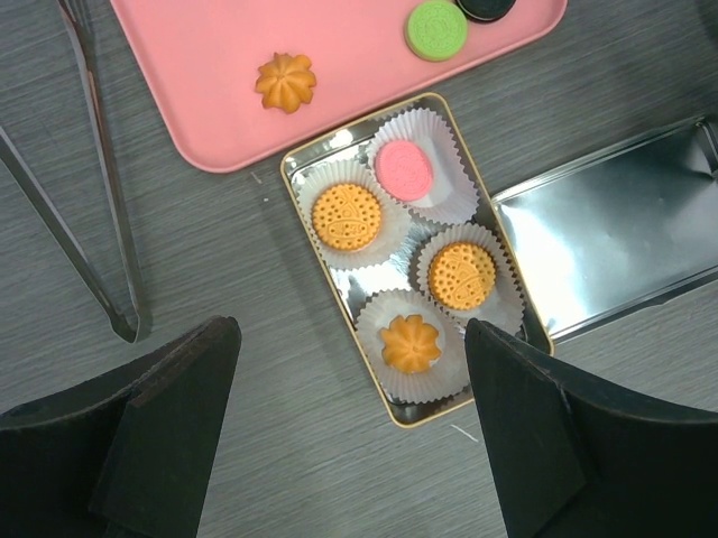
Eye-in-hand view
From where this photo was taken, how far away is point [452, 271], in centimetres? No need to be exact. 31 centimetres
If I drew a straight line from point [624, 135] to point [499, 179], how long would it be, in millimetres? 103 millimetres
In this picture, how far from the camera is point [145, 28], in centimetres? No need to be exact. 32 centimetres
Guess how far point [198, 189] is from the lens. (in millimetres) 321 millimetres
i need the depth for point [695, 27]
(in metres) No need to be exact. 0.33 metres
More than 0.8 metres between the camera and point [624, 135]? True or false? false
